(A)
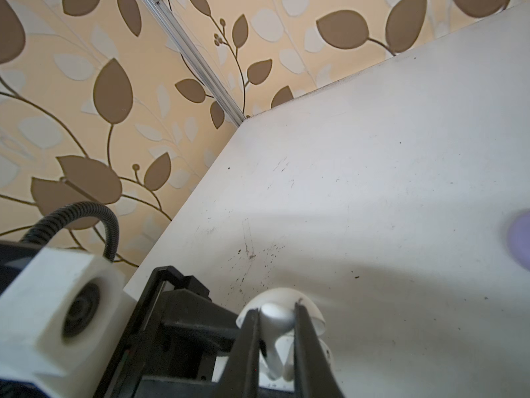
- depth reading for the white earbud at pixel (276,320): 93 millimetres
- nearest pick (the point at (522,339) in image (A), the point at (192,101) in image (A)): the point at (522,339) in image (A)
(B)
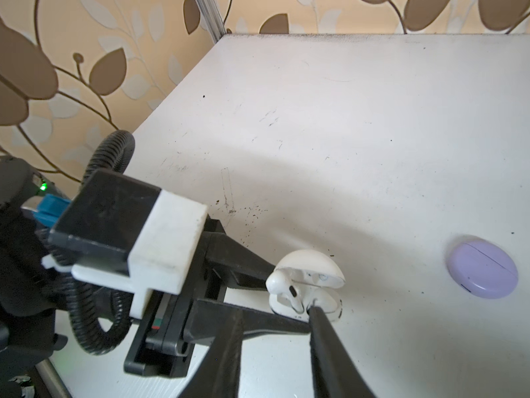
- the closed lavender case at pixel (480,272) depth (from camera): 198 millimetres
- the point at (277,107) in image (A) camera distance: 654 millimetres
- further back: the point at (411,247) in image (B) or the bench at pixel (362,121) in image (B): the bench at pixel (362,121) in image (B)
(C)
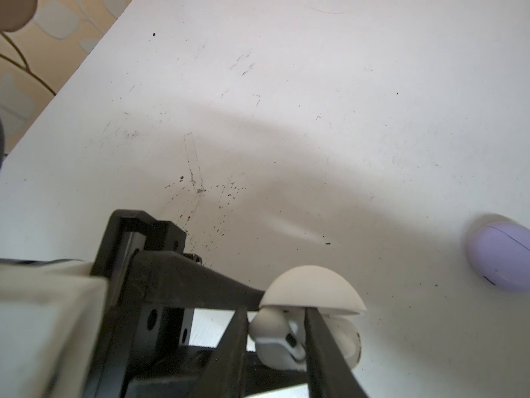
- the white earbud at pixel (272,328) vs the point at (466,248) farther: the point at (466,248)
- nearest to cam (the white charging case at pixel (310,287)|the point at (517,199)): the white charging case at pixel (310,287)
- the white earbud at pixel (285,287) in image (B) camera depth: 142 millimetres
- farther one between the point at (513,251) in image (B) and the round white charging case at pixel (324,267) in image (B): the point at (513,251) in image (B)
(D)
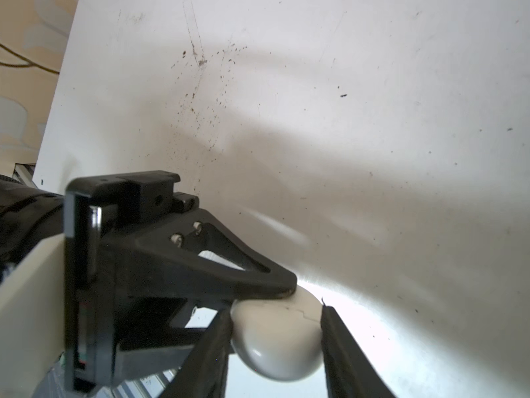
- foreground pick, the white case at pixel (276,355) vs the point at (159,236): the white case at pixel (276,355)
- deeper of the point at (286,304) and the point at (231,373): the point at (231,373)
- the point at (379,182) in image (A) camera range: 268 millimetres
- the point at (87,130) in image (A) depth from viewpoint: 519 millimetres
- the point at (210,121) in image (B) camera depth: 452 millimetres
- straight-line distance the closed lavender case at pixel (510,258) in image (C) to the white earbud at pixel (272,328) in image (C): 197 millimetres
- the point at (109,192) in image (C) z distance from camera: 292 millimetres
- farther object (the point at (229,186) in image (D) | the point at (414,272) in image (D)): the point at (229,186) in image (D)
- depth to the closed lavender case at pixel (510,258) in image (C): 164 millimetres
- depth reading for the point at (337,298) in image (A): 214 millimetres
